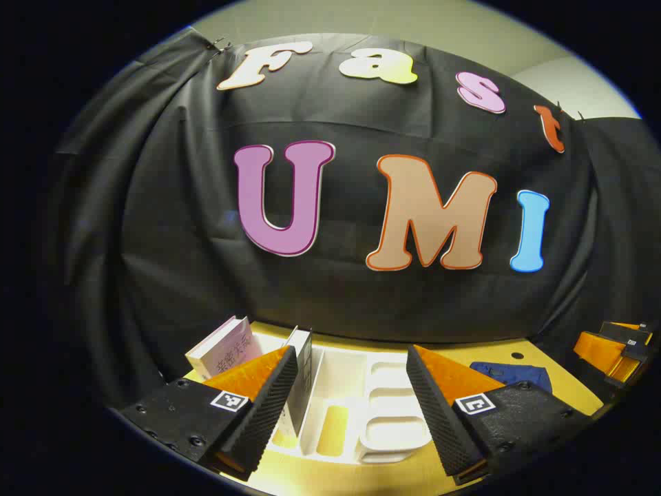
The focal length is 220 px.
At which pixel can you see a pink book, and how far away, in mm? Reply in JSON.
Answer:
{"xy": [224, 350], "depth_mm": 276}

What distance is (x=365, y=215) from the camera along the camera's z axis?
48.6 centimetres

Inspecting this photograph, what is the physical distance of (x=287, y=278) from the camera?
57.8cm

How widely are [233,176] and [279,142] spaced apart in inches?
6.02

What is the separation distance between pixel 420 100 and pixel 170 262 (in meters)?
0.873

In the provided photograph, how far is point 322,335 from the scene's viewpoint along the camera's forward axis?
701 millimetres

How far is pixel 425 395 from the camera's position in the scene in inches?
3.24

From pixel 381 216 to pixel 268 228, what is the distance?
272mm

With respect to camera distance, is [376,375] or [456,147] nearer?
[376,375]

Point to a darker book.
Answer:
(303,372)

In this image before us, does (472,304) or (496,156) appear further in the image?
(472,304)

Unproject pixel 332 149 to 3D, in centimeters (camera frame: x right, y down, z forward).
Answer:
(-0.1, -21.5, 38.8)

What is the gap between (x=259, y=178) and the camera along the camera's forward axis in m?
0.495

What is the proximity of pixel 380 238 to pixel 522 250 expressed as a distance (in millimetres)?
458

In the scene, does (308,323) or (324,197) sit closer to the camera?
(324,197)

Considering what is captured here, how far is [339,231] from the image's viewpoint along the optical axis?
1.660ft

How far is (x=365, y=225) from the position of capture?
49.2 cm

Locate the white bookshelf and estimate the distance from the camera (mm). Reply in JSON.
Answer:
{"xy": [356, 386], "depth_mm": 361}

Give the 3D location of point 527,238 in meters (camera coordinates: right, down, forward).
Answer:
(0.581, -0.038, 0.461)

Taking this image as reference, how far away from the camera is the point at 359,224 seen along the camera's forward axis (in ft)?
1.624
